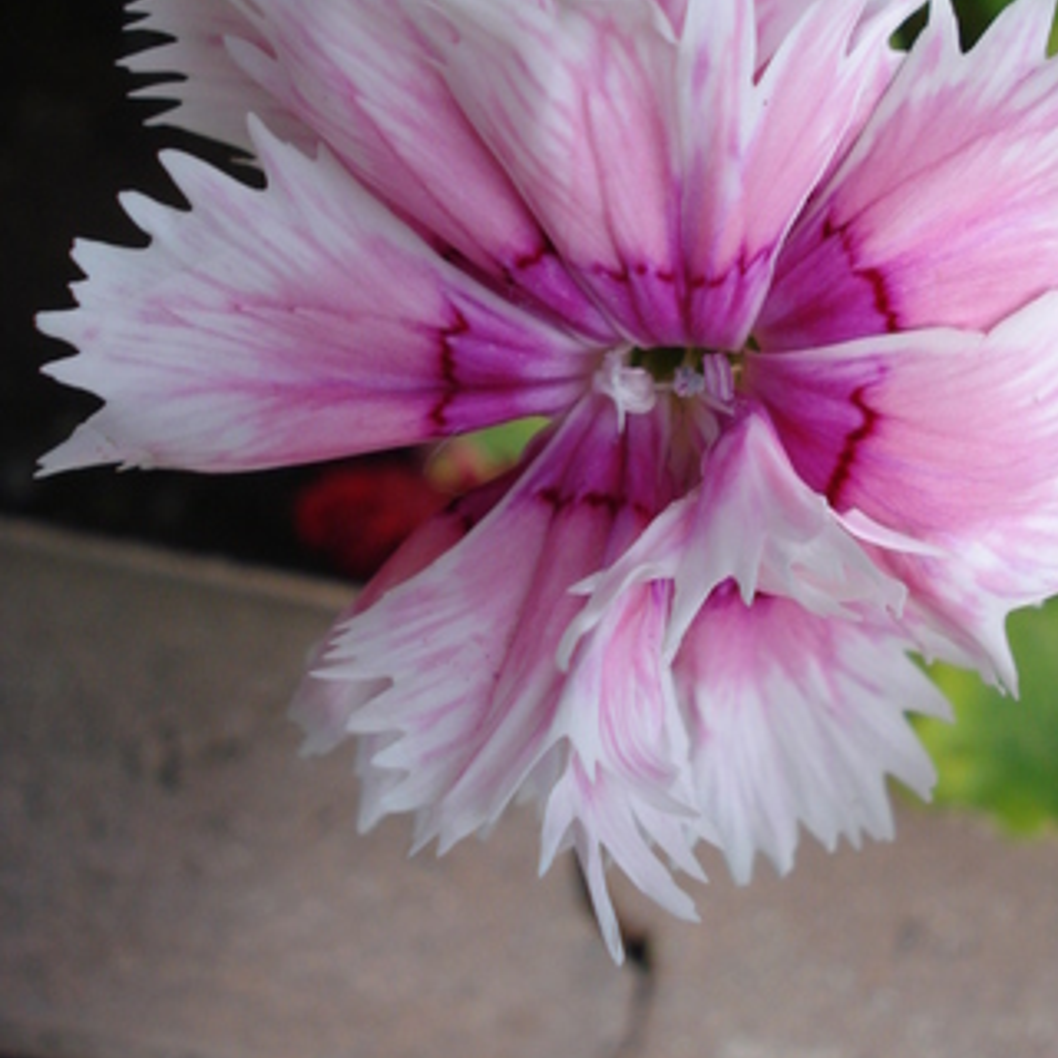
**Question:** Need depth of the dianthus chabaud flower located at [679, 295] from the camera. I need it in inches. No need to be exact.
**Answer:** 4

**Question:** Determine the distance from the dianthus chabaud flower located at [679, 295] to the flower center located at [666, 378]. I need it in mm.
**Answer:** 7

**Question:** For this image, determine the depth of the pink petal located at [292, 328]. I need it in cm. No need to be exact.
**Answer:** 10

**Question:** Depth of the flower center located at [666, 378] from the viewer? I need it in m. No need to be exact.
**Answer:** 0.11

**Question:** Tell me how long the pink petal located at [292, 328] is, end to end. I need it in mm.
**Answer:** 23

